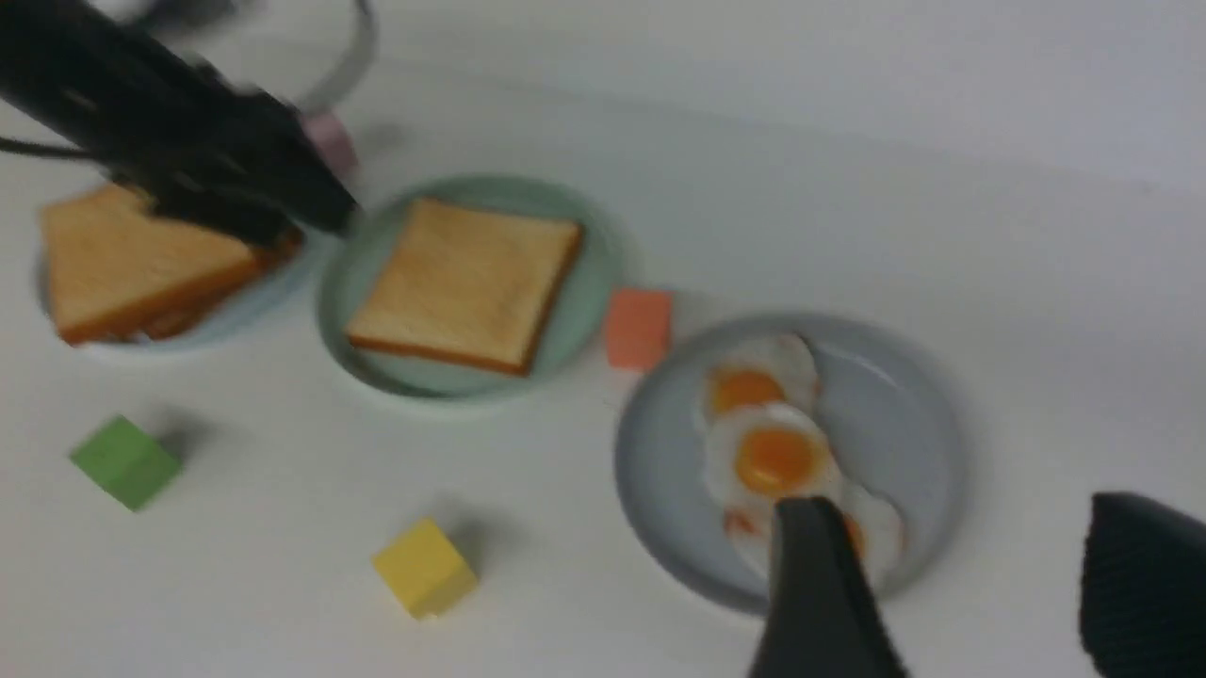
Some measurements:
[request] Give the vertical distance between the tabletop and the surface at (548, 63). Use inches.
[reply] 0.8 inches
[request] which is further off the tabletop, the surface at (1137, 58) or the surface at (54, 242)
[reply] The surface at (1137, 58)
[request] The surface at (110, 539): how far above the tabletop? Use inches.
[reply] 0.0 inches
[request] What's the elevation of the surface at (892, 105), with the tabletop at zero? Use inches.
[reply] 1.3 inches
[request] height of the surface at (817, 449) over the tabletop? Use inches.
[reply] 1.0 inches
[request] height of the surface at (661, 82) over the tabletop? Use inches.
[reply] 0.8 inches
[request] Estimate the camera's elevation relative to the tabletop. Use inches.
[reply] 16.9 inches
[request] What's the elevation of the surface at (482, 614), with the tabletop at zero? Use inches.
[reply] 0.0 inches
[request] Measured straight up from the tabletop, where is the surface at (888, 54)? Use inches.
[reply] 2.9 inches
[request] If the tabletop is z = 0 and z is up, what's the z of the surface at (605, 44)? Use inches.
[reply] 1.8 inches
